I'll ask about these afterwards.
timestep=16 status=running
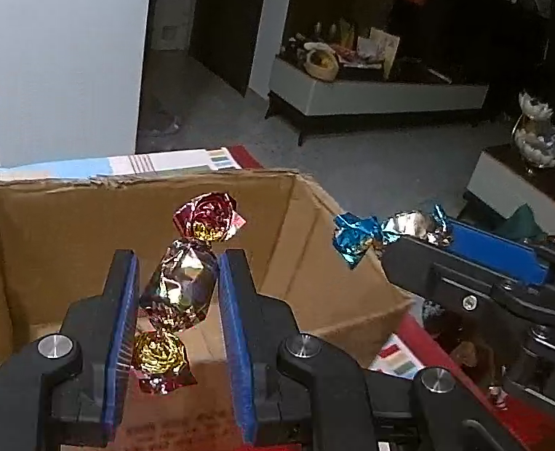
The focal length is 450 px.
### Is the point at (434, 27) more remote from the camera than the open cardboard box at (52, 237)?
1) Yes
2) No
1)

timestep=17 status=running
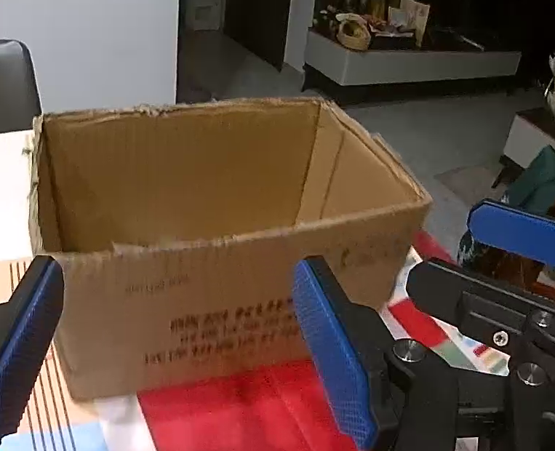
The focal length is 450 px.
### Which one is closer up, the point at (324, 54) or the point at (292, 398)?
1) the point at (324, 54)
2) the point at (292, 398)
2)

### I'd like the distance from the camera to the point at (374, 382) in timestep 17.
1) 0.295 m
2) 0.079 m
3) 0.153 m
2)

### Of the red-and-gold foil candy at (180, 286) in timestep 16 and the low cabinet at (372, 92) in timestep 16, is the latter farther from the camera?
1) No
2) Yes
2)

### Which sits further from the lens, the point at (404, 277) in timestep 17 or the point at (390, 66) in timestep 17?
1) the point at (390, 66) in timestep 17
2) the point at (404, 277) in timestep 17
1)

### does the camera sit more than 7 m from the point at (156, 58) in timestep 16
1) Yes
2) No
2)

